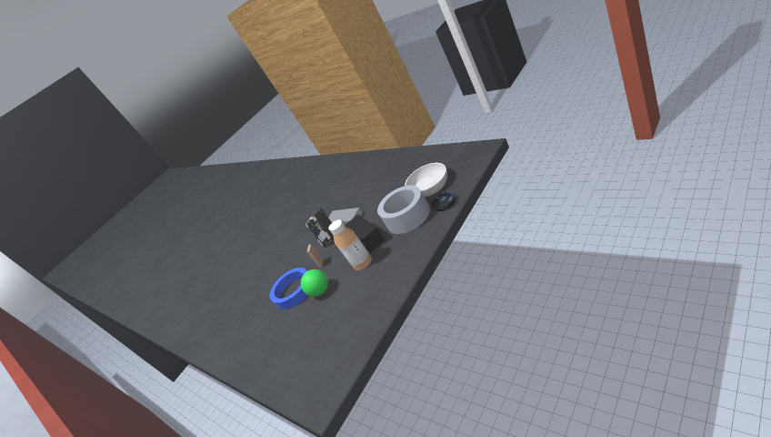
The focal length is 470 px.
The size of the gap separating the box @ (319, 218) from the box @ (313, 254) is 1.7 inches.
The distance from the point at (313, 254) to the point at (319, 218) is 3.8 inches.
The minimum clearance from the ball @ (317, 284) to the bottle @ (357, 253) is 2.2 inches.
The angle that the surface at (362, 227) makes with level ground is 0°.
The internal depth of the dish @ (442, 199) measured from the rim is 0.4 inches.
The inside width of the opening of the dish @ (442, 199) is 1.9 inches.
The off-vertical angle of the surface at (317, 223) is 0°.
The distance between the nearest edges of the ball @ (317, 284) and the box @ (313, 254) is 2.1 inches.
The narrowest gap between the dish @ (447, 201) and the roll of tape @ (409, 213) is 0.3 inches.
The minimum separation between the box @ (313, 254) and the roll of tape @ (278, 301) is 1.0 inches.
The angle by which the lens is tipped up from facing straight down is 58°.
